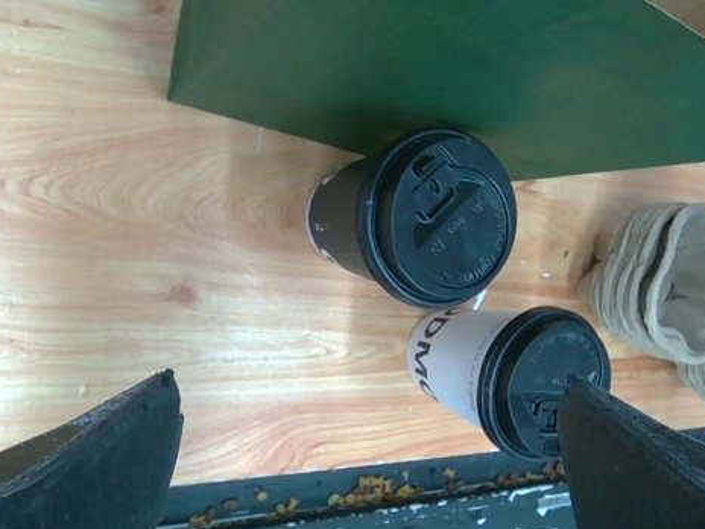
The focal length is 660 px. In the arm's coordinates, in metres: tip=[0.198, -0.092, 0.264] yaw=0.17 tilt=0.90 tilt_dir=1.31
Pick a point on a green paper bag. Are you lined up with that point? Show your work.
Green paper bag: at (356, 41)
Going straight down, the gripper lands at: (161, 299)
Gap right in the picture ≈ 0.036 m
Gap up in the picture ≈ 0.103 m
Picture right, in the arm's axes = (cos(yaw), sin(yaw)) = (cos(0.17), sin(0.17)) = (0.986, 0.169)
Picture up, in the arm's axes = (-sin(yaw), cos(yaw)) = (-0.169, 0.986)
Move = gap right × picture right + gap up × picture up = 0.036 × (0.986, 0.169) + 0.103 × (-0.169, 0.986) = (0.018, 0.108) m
Goal = tip + move = (0.198, -0.092) + (0.018, 0.108) = (0.216, 0.016) m
Distance to move = √(0.018² + 0.108²) = 0.109 m
Lined up (within 0.02 m)? 0.109 ≥ 0.02, so no
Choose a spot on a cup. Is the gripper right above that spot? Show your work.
Cup: at (409, 216)
Going straight down, the gripper lands at: (161, 299)
Gap right in the picture ≈ 0.092 m
Gap up in the picture ≈ 0.046 m
Picture right, in the arm's axes = (cos(yaw), sin(yaw)) = (cos(0.17), sin(0.17)) = (0.986, 0.169)
Picture up, in the arm's axes = (-sin(yaw), cos(yaw)) = (-0.169, 0.986)
Move = gap right × picture right + gap up × picture up = 0.092 × (0.986, 0.169) + 0.046 × (-0.169, 0.986) = (0.083, 0.061) m
Goal = tip + move = (0.198, -0.092) + (0.083, 0.061) = (0.281, -0.031) m
Distance to move = √(0.083² + 0.061²) = 0.103 m
Lined up (within 0.02 m)? 0.103 ≥ 0.02, so no
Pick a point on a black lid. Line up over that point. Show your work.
Black lid: at (549, 353)
Going straight down, the gripper lands at: (161, 299)
Gap right in the picture ≈ 0.184 m
Gap up in the picture ≈ -0.026 m
Picture right, in the arm's axes = (cos(yaw), sin(yaw)) = (cos(0.17), sin(0.17)) = (0.986, 0.169)
Picture up, in the arm's axes = (-sin(yaw), cos(yaw)) = (-0.169, 0.986)
Move = gap right × picture right + gap up × picture up = 0.184 × (0.986, 0.169) + (-0.026) × (-0.169, 0.986) = (0.186, 0.005) m
Goal = tip + move = (0.198, -0.092) + (0.186, 0.005) = (0.384, -0.087) m
Distance to move = √(0.186² + 0.005²) = 0.186 m
Lined up to begin with (within 0.02 m)? 0.186 ≥ 0.02, so no
